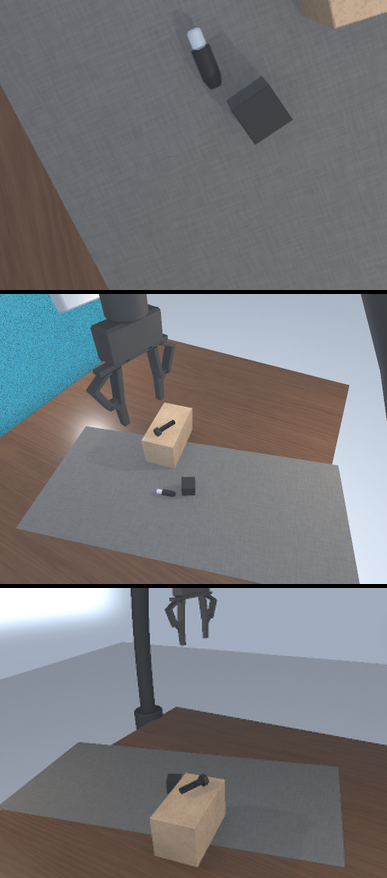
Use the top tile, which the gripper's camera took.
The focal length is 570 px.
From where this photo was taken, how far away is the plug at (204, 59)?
39.4 cm
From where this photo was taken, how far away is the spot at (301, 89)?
41.9 cm
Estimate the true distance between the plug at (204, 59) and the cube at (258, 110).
5.1 cm
